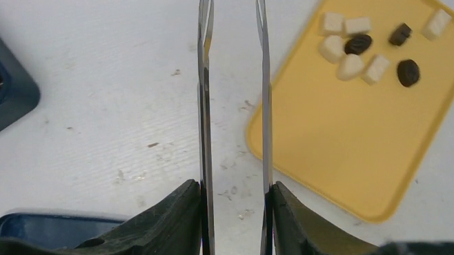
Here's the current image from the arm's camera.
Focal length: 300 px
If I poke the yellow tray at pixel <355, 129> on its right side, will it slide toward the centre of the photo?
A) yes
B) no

A

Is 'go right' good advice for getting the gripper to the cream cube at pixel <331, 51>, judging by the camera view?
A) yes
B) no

A

